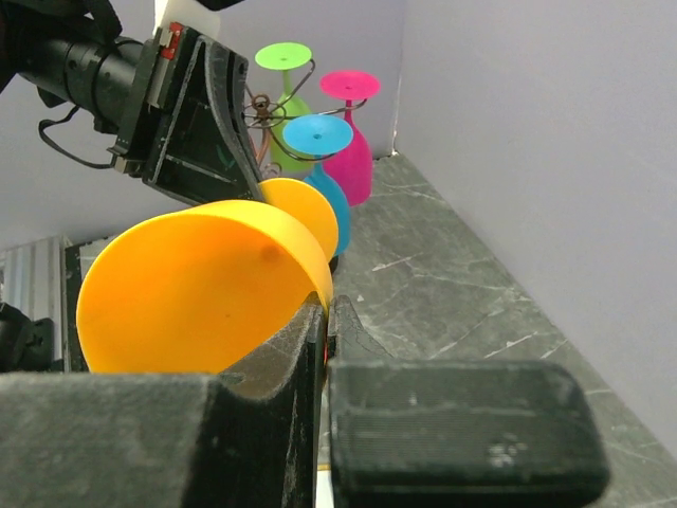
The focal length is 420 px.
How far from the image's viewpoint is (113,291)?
0.150 m

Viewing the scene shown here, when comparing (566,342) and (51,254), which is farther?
(51,254)

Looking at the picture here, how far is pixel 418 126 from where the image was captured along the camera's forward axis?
87.9cm

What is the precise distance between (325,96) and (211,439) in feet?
2.808

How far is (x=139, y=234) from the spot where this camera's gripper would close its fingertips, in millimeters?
76

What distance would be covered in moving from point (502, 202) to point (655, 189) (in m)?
0.260

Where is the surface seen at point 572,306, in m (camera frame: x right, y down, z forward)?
(0.351, 0.086, 0.640)

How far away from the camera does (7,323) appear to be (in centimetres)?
55.1

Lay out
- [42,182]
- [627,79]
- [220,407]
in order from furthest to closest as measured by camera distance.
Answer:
[42,182] → [627,79] → [220,407]

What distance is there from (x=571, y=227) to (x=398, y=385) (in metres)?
0.641

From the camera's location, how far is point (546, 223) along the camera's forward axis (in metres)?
0.638

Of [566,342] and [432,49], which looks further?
[432,49]

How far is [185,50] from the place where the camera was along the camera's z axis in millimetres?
241

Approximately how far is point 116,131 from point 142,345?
0.600ft

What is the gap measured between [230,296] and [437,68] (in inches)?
27.56

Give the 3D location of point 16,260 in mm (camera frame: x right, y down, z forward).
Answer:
(-604, 18, 752)

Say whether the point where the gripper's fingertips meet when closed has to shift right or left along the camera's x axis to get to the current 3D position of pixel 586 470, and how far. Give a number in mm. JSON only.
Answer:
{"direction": "right", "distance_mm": 20}

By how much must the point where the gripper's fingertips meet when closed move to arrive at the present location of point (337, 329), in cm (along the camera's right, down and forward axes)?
(0.1, 0.3, -4.5)

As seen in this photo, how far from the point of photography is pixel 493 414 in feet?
0.105

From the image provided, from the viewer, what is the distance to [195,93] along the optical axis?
0.253 metres

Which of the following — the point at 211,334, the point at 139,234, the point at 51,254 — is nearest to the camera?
the point at 139,234

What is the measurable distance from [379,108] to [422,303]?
17.68 inches

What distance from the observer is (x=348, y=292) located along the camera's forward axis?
2.366 feet

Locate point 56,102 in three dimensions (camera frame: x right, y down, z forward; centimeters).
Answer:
(-21.7, -11.1, 30.7)

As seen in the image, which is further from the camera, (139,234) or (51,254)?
(51,254)

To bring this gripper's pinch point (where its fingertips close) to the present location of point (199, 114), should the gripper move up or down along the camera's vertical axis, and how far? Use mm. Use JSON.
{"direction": "up", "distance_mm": 102}

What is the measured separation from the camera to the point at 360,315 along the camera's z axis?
27.27 inches
